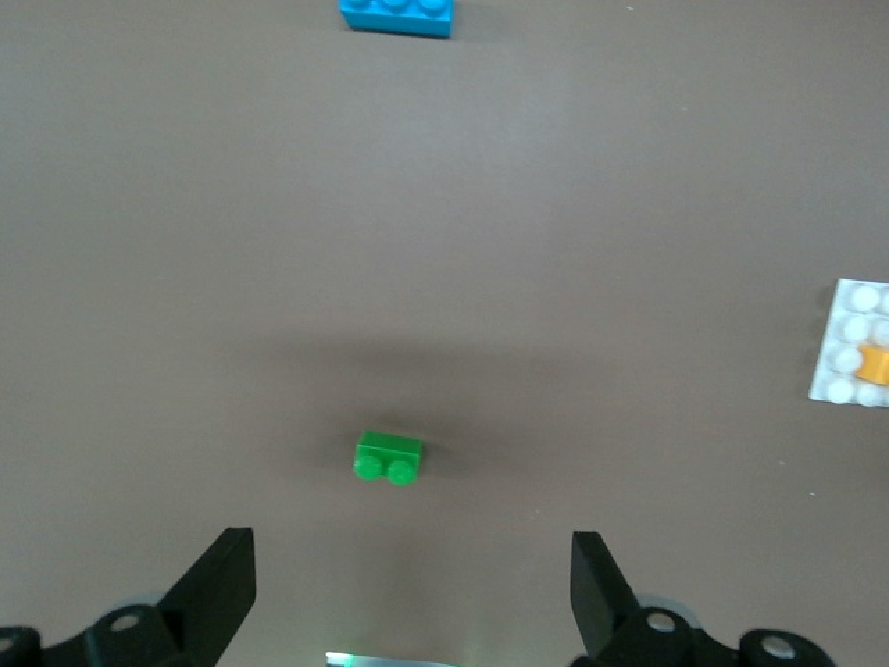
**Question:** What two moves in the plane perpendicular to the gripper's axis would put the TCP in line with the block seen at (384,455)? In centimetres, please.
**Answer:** left: 5.4 centimetres, then down: 8.3 centimetres

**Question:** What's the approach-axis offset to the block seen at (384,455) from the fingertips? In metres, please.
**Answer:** 0.360 metres

